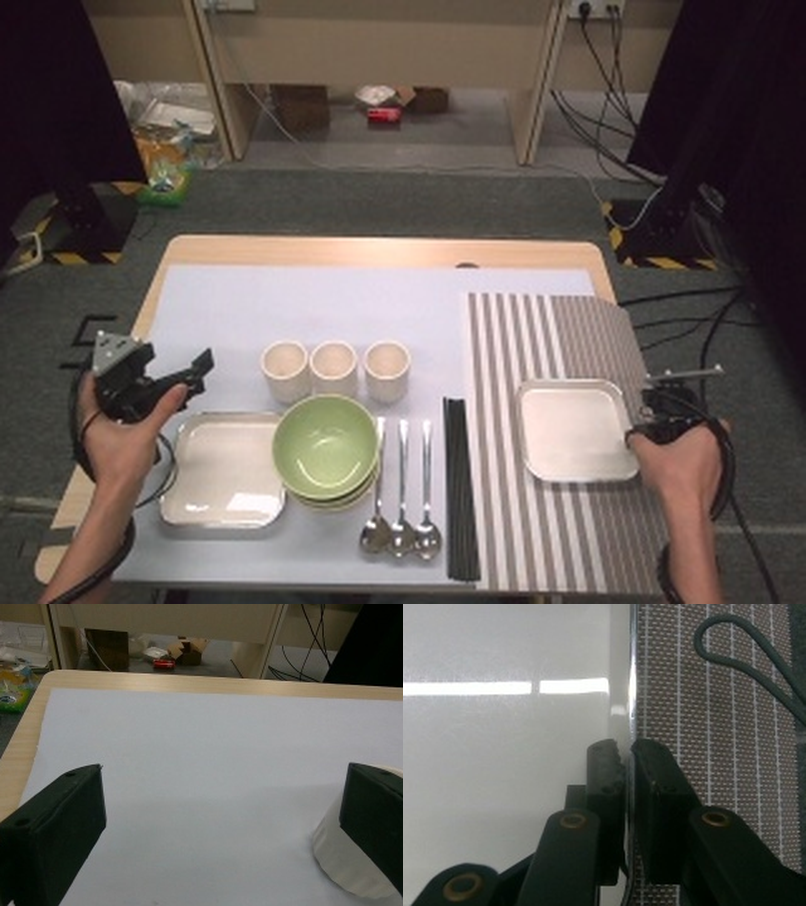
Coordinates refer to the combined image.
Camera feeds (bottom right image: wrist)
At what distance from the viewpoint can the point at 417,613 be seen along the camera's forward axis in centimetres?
12.6

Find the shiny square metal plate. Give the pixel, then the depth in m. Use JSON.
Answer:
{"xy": [444, 727], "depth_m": 0.126}

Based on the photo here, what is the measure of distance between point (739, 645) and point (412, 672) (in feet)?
0.43

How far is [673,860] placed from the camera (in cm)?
7.8

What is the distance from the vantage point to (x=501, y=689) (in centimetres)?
12.7

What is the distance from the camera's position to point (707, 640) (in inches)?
5.16

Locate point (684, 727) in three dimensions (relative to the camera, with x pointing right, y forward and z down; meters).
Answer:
(0.030, 0.125, -0.010)

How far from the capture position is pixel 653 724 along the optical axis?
12.0 cm

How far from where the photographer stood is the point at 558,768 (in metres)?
0.11

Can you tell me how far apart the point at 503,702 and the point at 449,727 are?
23 millimetres

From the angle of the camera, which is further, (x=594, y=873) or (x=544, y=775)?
(x=544, y=775)

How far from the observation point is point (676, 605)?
12.8 cm

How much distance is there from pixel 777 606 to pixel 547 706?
11.4 centimetres

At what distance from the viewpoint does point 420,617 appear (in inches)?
4.98

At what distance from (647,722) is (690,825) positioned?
0.182 ft

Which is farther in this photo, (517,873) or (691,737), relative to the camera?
(691,737)

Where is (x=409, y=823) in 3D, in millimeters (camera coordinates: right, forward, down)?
(-75, 127, 27)

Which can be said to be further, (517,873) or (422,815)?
(422,815)
